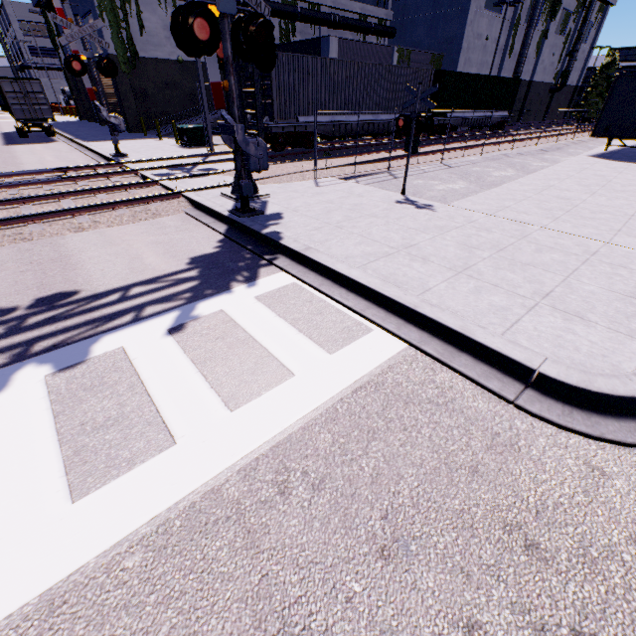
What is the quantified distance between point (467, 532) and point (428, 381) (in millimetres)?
1576

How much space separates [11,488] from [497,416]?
14.6ft

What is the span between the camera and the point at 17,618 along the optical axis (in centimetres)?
198

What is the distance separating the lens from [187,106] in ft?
90.8

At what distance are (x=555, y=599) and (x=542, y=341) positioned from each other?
2.69 m

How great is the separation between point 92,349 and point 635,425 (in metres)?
6.13

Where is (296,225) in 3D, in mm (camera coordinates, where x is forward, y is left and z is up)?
(7414, 498, 2166)

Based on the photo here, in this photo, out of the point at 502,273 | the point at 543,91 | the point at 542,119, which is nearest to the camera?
the point at 502,273

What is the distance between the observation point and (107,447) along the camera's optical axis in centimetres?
295

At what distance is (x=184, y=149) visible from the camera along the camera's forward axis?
18.0m

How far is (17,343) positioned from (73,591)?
346 centimetres

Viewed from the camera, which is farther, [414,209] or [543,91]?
[543,91]

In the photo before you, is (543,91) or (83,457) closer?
(83,457)

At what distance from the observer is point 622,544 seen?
2352mm

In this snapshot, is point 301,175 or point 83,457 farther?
point 301,175

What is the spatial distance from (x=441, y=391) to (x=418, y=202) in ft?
23.6

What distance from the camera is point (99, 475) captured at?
107 inches

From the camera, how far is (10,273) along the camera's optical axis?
19.0 feet

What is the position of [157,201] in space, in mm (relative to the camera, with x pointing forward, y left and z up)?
(9164, 4625, 3365)

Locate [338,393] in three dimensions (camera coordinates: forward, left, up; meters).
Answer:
(3.53, -0.23, -0.83)

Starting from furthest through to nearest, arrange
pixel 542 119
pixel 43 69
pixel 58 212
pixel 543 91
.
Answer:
1. pixel 43 69
2. pixel 542 119
3. pixel 543 91
4. pixel 58 212

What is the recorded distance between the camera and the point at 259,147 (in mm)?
7277

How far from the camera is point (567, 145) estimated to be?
2400 centimetres
